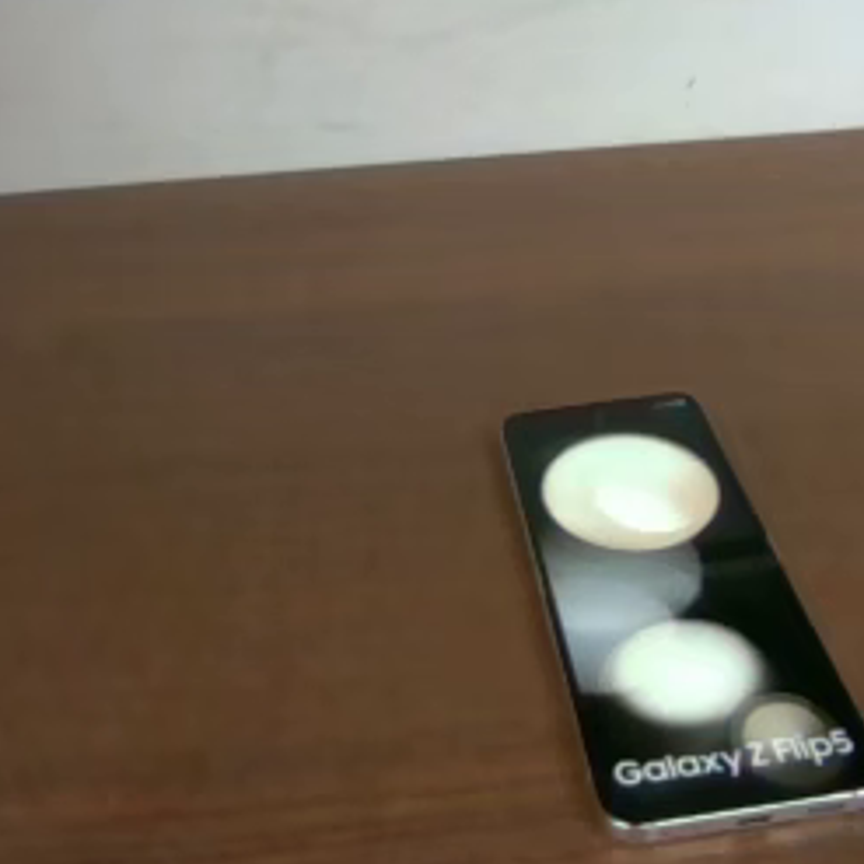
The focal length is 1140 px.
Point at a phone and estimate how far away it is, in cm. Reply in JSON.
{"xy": [718, 722], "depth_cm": 28.7}
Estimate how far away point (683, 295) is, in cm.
48.2
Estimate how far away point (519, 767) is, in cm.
28.8
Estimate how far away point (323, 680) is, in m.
0.316
